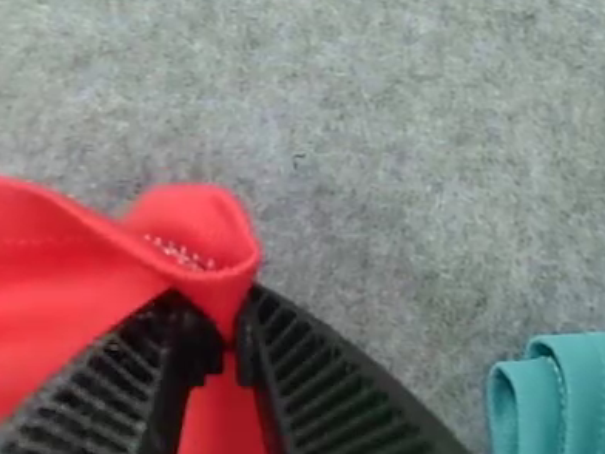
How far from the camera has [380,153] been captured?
0.177m

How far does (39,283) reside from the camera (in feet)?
0.472

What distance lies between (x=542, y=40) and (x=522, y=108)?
0.021 meters

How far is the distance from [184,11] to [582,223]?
0.115 m

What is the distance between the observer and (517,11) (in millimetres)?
192

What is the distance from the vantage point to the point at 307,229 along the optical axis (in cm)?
17.0

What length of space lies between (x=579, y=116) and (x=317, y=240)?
0.256ft

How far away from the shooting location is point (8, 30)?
172 mm

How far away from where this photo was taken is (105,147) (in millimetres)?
168

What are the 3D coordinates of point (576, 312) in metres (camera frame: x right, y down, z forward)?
(0.066, 0.021, 0.175)

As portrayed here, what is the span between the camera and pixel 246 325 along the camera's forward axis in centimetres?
12.4

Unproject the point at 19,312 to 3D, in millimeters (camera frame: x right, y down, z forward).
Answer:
(-58, 18, 143)

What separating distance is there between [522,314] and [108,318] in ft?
0.320

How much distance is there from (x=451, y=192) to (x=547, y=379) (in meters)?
0.049

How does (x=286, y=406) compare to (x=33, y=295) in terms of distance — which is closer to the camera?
(x=286, y=406)

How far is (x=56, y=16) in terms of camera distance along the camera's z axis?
0.175 meters

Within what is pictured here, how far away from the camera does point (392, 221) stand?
6.84 inches

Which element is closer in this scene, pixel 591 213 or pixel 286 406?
pixel 286 406

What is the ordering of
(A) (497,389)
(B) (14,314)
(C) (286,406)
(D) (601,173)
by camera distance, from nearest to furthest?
(C) (286,406), (B) (14,314), (A) (497,389), (D) (601,173)

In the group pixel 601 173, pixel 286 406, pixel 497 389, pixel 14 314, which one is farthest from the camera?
pixel 601 173

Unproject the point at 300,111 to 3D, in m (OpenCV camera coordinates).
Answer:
(-0.001, -0.029, 0.177)

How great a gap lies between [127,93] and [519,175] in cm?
10.1
